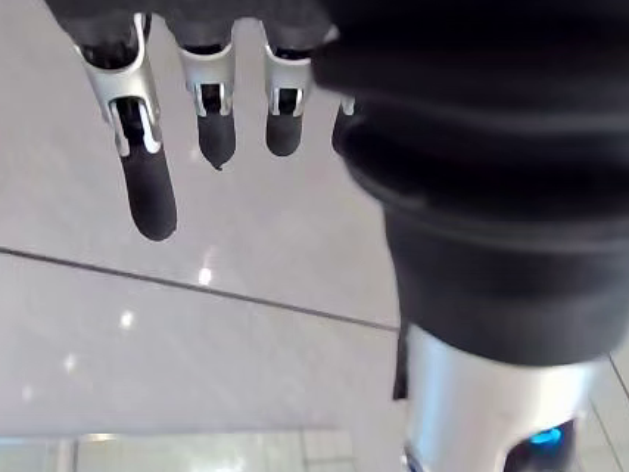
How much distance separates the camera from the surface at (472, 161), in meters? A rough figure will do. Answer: 0.07 meters, roughly.
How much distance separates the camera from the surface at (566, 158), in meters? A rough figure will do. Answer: 0.07 meters, roughly.
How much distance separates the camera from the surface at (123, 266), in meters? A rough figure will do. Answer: 0.58 meters, roughly.
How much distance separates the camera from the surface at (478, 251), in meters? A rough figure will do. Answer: 0.08 meters, roughly.
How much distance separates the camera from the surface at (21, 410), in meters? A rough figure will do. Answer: 0.43 meters, roughly.
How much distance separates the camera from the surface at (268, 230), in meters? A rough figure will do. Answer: 0.82 meters, roughly.
